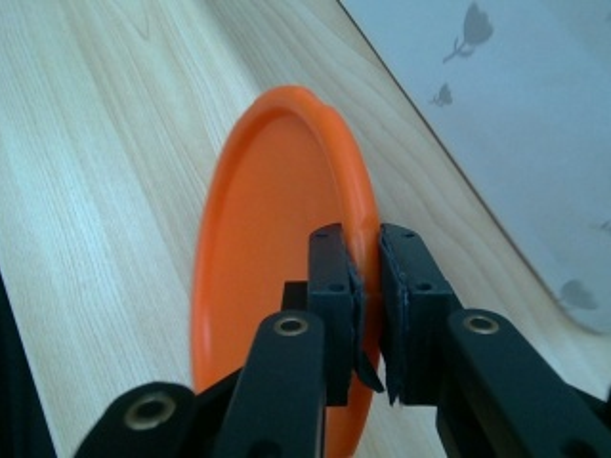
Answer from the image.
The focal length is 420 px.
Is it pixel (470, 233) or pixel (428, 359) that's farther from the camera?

Pixel (470, 233).

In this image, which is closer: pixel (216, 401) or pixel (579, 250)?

Pixel (216, 401).

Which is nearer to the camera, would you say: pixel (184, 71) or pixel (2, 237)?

Pixel (2, 237).

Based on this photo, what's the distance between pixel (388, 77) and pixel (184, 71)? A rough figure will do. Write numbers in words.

Five inches.

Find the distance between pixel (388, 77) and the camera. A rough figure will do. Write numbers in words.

Eleven inches.

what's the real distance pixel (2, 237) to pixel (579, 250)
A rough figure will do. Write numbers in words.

Twelve inches.

